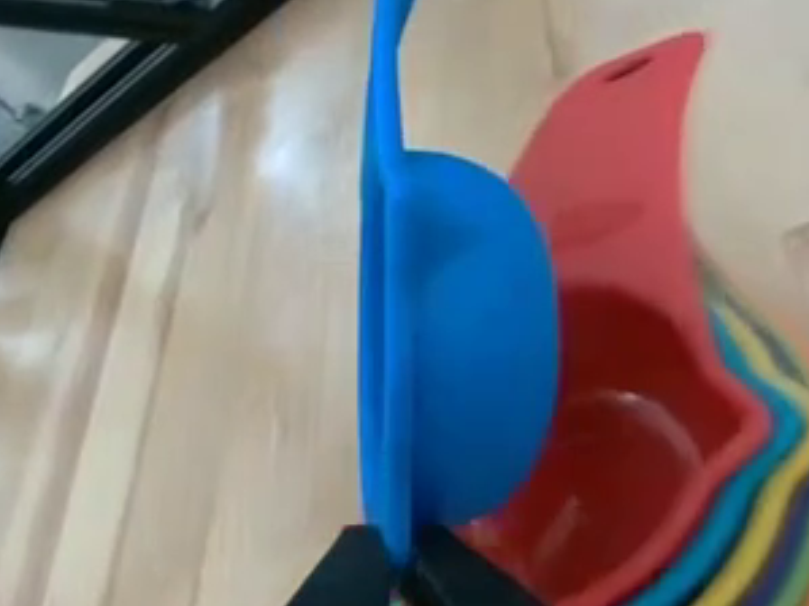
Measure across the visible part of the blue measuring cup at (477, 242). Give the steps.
True size ≈ 2.2 cm
Edge pixels: (363, 242), (545, 242)
Apparent size = 545 − 363 = 182 px
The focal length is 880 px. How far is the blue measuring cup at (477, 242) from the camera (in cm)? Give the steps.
Distance = focal length × true size / apparent size = 880 × 2.2 / 182 = 10.6 cm
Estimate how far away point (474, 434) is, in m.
0.103
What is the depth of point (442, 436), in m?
0.102
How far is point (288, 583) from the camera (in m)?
0.252
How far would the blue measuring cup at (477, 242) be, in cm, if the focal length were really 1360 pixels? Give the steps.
Distance = focal length × true size / apparent size = 1360 × 2.2 / 182 = 16.4 cm
